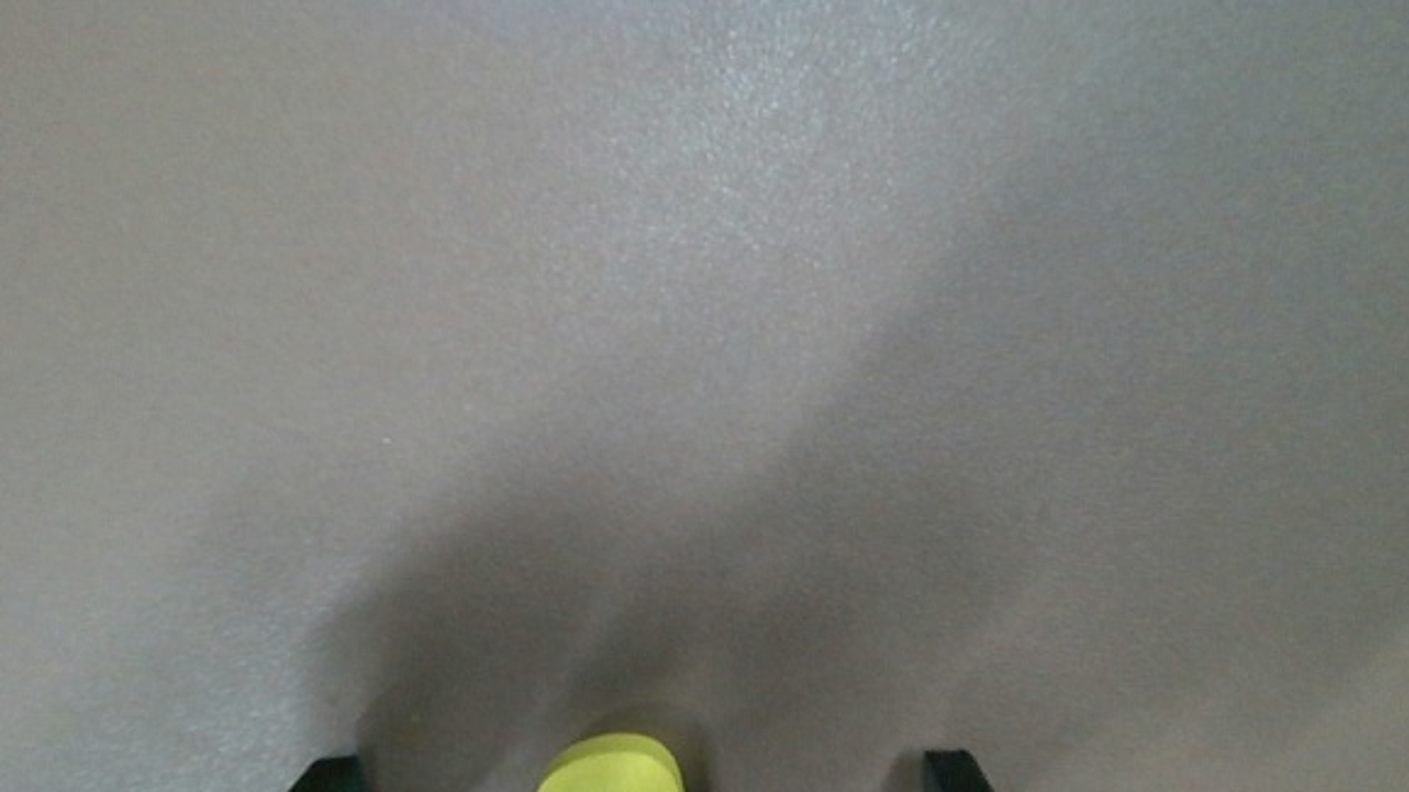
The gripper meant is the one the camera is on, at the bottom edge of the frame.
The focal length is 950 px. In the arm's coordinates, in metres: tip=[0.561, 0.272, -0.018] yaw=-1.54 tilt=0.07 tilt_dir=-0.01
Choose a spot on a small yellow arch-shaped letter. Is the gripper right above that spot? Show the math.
Small yellow arch-shaped letter: pixel (620, 771)
Spot straight below the gripper: (647, 766)
Gap right in the picture ≈ -0.003 m
Gap up in the picture ≈ 0.009 m
Picture right, in the arm's axes = (cos(yaw), sin(yaw)) = (cos(-1.54), sin(-1.54)) = (0.031, -1.000)
Picture up, in the arm's axes = (-sin(yaw), cos(yaw)) = (1.000, 0.031)
Move = gap right * picture right + gap up * picture up = -0.003 * (0.031, -1.000) + 0.009 * (1.000, 0.031) = (0.009, 0.003) m
New position = tip + move = (0.561, 0.272) + (0.009, 0.003) = (0.570, 0.275) m
Length of the move = sqrt(0.009^2 + 0.003^2) = 0.009 m
Lined up (within 0.02 m)? 0.009 < 0.02, so yes
